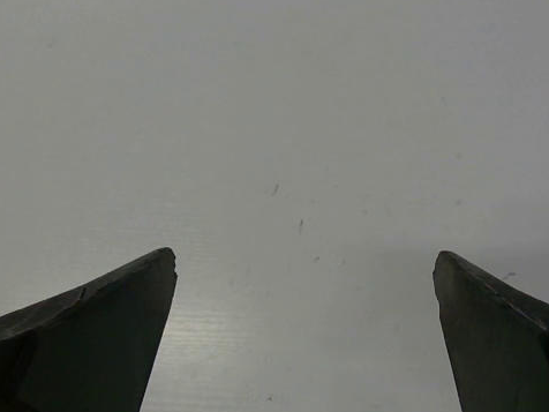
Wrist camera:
3D distance between the point at x=398, y=291 and the point at x=177, y=173:
19.7 cm
viewer distance to the point at x=174, y=323:
32.6 cm
the point at x=464, y=96 ↔ the point at x=491, y=188 distance:
8.6 cm
